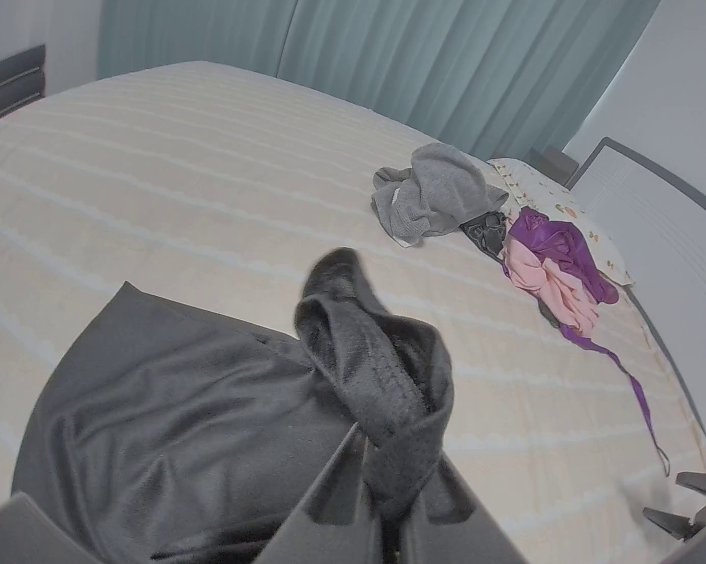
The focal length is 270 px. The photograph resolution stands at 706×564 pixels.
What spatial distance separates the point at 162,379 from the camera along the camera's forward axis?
0.159 m

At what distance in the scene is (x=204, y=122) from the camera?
0.474 metres

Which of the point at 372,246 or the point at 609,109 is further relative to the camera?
the point at 609,109

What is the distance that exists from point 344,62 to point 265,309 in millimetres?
1510

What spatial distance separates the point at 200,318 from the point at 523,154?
5.951 feet

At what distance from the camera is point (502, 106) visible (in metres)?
1.159

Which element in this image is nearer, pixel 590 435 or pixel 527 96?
pixel 590 435

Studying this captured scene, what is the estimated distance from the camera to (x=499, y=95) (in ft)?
3.654

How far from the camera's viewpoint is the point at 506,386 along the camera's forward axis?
0.824 feet

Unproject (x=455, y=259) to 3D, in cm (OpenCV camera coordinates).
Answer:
(16.1, -3.7, 39.7)

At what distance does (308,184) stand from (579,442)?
526mm

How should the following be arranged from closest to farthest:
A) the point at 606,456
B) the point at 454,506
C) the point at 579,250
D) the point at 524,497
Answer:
the point at 454,506 < the point at 524,497 < the point at 606,456 < the point at 579,250

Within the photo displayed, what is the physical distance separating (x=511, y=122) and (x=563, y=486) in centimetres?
168.1

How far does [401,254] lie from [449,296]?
87mm

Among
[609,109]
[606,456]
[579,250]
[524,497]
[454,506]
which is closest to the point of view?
[454,506]

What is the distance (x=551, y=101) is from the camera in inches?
41.40

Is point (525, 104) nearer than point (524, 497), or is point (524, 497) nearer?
point (524, 497)

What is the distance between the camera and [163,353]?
0.172 meters

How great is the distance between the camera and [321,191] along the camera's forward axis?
408 millimetres

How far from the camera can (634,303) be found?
1.922 feet

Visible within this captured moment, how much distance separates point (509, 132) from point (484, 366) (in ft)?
5.190

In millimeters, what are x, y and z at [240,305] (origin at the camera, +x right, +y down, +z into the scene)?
(-102, 20, 233)

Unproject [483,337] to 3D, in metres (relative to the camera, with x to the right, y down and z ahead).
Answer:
(0.157, 0.069, 0.294)
